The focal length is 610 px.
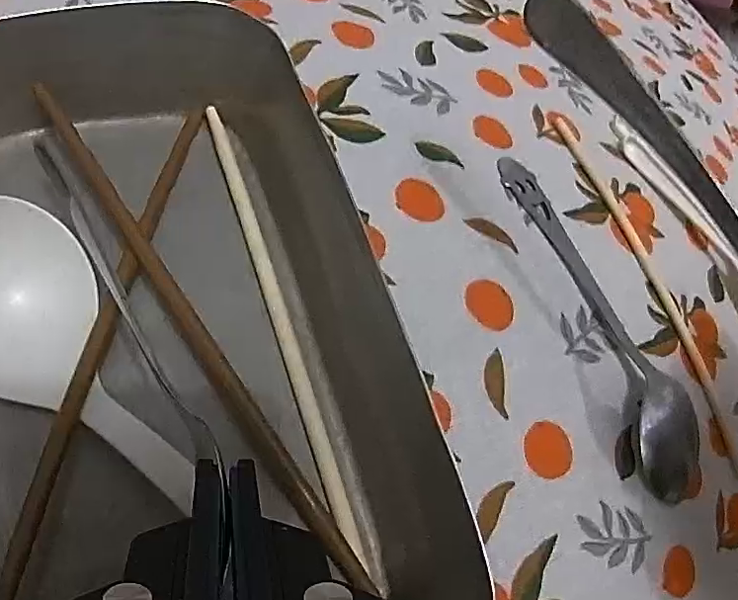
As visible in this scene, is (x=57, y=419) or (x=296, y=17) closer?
(x=57, y=419)

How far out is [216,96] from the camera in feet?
0.68

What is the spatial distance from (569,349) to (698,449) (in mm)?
78

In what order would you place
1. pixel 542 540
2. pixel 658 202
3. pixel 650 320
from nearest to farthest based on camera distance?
pixel 542 540, pixel 650 320, pixel 658 202

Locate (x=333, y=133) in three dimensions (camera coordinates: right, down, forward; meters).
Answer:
(-0.013, -0.067, 0.241)

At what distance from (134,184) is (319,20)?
5.56 inches

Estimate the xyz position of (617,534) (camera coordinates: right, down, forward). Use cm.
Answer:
(9.6, 8.2, 19.9)

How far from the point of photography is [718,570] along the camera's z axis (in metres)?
0.21

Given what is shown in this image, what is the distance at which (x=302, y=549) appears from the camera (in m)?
0.10

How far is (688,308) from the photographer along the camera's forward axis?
271 mm

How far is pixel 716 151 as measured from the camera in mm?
365

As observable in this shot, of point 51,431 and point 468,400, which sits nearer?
point 51,431

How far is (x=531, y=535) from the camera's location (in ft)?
0.61

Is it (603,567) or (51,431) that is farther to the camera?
(603,567)

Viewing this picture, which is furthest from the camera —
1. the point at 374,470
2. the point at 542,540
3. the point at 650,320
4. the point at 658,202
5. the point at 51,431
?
the point at 658,202

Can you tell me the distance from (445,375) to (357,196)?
0.07m

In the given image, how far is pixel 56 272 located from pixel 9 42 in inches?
3.13

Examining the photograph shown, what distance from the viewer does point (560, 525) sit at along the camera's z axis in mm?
193

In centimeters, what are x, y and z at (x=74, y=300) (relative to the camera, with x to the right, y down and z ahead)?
(-8.1, 0.0, 15.5)

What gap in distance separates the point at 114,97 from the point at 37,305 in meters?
0.09

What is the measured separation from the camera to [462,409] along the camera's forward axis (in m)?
0.20

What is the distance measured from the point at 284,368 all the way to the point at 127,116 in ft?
0.36

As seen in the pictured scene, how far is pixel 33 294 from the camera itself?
14.8cm
